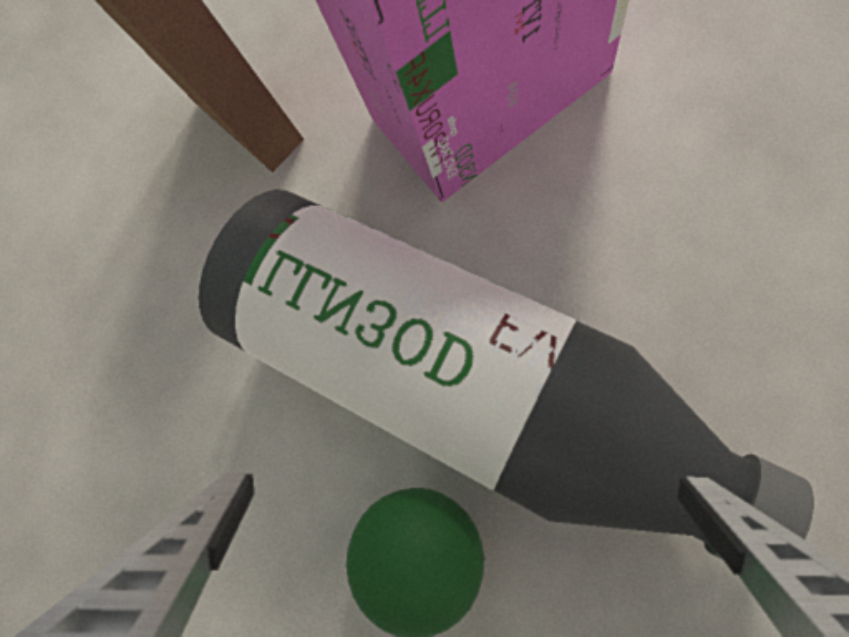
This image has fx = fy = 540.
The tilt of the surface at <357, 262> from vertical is 65°.
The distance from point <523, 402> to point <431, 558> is 52 millimeters.
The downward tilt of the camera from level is 74°.
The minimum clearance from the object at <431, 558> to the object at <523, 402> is 10 millimeters.
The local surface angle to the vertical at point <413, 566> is 79°.
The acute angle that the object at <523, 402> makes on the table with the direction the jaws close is 27°.
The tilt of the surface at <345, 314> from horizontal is 6°.
